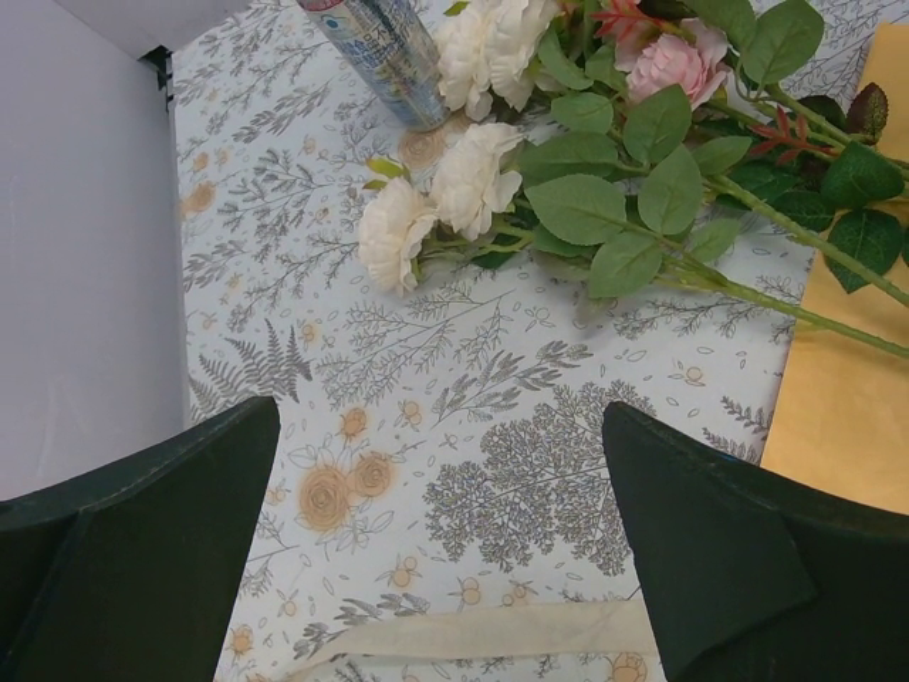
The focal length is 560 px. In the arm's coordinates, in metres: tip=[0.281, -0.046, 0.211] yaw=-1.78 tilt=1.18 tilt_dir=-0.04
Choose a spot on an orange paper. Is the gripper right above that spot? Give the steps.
Orange paper: at (838, 439)
Going straight down, the gripper lands at: (569, 461)
Offset right in the image ~ 0.134 m
Offset up in the image ~ 0.006 m
Image right, in the arm's axes = (cos(yaw), sin(yaw)) = (cos(-1.78), sin(-1.78)) = (-0.208, -0.978)
Image up, in the arm's axes = (-sin(yaw), cos(yaw)) = (0.978, -0.208)
Move = offset right * image right + offset up * image up = 0.134 * (-0.208, -0.978) + 0.006 * (0.978, -0.208) = (-0.022, -0.132) m
Target = tip + move = (0.281, -0.046) + (-0.022, -0.132) = (0.259, -0.178) m
Length of the move = sqrt((-0.022)**2 + (-0.132)**2) = 0.134 m
Lined up (within 0.02 m)? 0.134 >= 0.02, so no
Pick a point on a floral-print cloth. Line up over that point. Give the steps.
Floral-print cloth: at (441, 486)
Going straight down, the gripper lands at: (569, 461)
Offset right in the image ~ -0.082 m
Offset up in the image ~ -0.013 m
Image right, in the arm's axes = (cos(yaw), sin(yaw)) = (cos(-1.78), sin(-1.78)) = (-0.208, -0.978)
Image up, in the arm's axes = (-sin(yaw), cos(yaw)) = (0.978, -0.208)
Move = offset right * image right + offset up * image up = -0.082 * (-0.208, -0.978) + (-0.013) * (0.978, -0.208) = (0.004, 0.083) m
Target = tip + move = (0.281, -0.046) + (0.004, 0.083) = (0.285, 0.037) m
Length of the move = sqrt(0.004**2 + 0.083**2) = 0.083 m
Lined up already (within 0.02 m)? 0.083 >= 0.02, so no
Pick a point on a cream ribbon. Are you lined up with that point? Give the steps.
Cream ribbon: at (591, 625)
Going straight down, the gripper lands at: (569, 461)
Offset right in the image ~ 0.008 m
Offset up in the image ~ -0.088 m
Image right, in the arm's axes = (cos(yaw), sin(yaw)) = (cos(-1.78), sin(-1.78)) = (-0.208, -0.978)
Image up, in the arm's axes = (-sin(yaw), cos(yaw)) = (0.978, -0.208)
Move = offset right * image right + offset up * image up = 0.008 * (-0.208, -0.978) + (-0.088) * (0.978, -0.208) = (-0.088, 0.010) m
Target = tip + move = (0.281, -0.046) + (-0.088, 0.010) = (0.193, -0.036) m
Length of the move = sqrt((-0.088)**2 + 0.010**2) = 0.089 m
Lined up (within 0.02 m)? 0.089 >= 0.02, so no
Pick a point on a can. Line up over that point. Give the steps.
Can: at (384, 39)
Going straight down, the gripper lands at: (569, 461)
Offset right in the image ~ -0.077 m
Offset up in the image ~ 0.241 m
Image right, in the arm's axes = (cos(yaw), sin(yaw)) = (cos(-1.78), sin(-1.78)) = (-0.208, -0.978)
Image up, in the arm's axes = (-sin(yaw), cos(yaw)) = (0.978, -0.208)
Move = offset right * image right + offset up * image up = -0.077 * (-0.208, -0.978) + 0.241 * (0.978, -0.208) = (0.252, 0.025) m
Target = tip + move = (0.281, -0.046) + (0.252, 0.025) = (0.533, -0.021) m
Length of the move = sqrt(0.252**2 + 0.025**2) = 0.253 m
Lined up already (within 0.02 m)? 0.253 >= 0.02, so no
